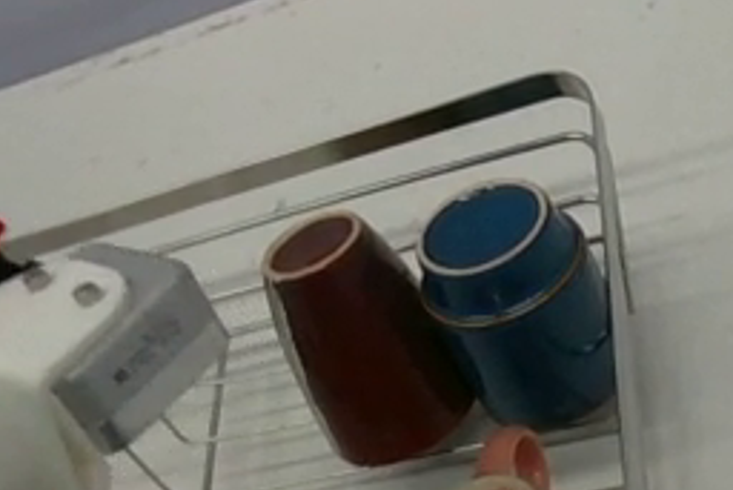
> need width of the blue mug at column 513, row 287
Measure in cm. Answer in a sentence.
The estimated width of the blue mug at column 513, row 287 is 5.8 centimeters.
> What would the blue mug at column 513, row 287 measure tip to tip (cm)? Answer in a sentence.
Based on the photo, the length of the blue mug at column 513, row 287 is estimated at 9.4 centimeters.
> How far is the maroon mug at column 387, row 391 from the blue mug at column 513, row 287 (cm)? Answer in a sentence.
A string stretched from the maroon mug at column 387, row 391 to the blue mug at column 513, row 287 would measure 7.3 centimeters.
